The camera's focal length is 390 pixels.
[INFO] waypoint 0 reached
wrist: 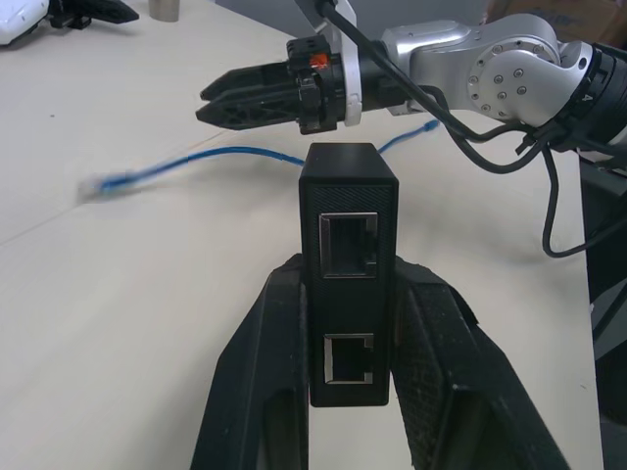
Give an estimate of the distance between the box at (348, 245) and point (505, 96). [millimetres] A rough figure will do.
239

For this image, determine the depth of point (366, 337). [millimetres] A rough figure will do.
81

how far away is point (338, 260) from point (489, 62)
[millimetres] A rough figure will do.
233

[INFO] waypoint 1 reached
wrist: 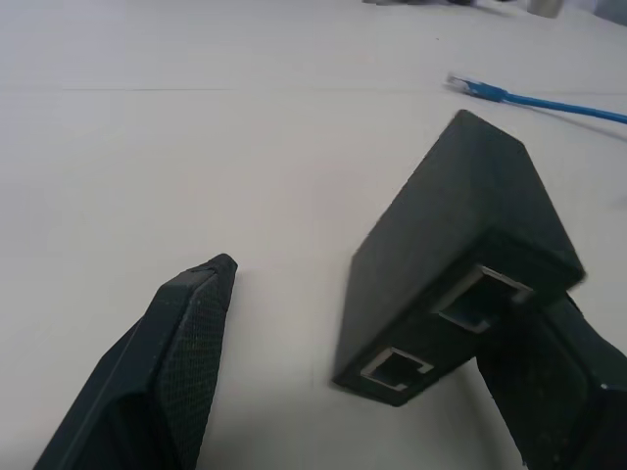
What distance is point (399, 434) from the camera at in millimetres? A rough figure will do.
87

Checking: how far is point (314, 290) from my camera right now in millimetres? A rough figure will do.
111

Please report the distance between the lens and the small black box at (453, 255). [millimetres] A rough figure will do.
61

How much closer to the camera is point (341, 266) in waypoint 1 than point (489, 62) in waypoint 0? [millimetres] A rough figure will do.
129

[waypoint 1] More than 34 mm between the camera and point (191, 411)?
Yes

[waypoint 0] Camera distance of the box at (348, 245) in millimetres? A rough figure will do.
78

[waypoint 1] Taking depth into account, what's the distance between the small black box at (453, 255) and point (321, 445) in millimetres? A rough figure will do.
52

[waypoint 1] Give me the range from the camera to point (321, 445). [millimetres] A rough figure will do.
82

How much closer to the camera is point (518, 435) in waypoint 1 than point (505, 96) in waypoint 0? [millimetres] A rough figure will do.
191

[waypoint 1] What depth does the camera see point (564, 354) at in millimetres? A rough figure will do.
61

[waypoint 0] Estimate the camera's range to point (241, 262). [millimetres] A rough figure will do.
267

